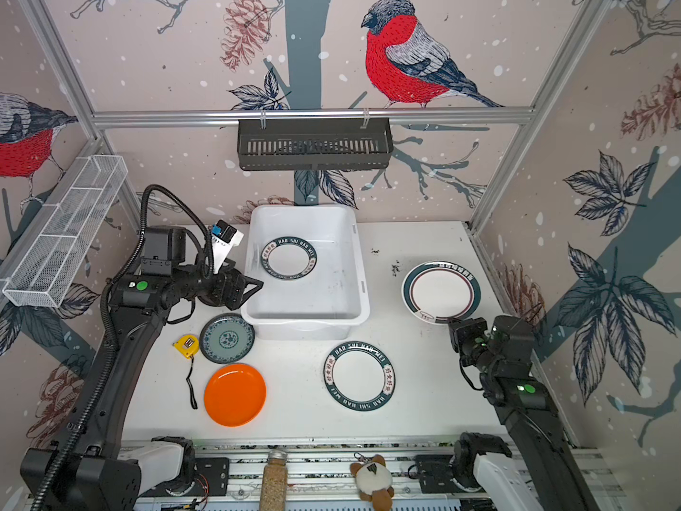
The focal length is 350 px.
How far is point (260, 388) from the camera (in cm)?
86.3
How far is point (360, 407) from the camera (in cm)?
83.0
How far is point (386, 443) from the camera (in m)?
0.81
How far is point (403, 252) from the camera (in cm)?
116.2
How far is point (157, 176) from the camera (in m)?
1.12
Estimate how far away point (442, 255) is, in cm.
115.3
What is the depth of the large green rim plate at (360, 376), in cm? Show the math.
Real size ≈ 17.5 cm
Endpoints: (360, 341), (360, 411)
Apparent size = 411 - 341 = 70 px
Depth = focal length * real size / apparent size = 350 * 17.5 / 70 = 87.5 cm
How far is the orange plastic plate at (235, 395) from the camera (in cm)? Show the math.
Real size ≈ 15.8 cm
Endpoints: (203, 395), (267, 395)
Apparent size = 267 - 203 = 64 px
Depth = focal length * real size / apparent size = 350 * 15.8 / 64 = 86.4 cm
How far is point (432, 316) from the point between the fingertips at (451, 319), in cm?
4.1
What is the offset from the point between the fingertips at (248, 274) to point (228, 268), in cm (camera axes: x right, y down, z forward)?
-4.4, -1.0, 2.1
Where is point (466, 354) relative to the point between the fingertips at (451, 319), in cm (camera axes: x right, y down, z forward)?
-1.9, 5.2, -11.2
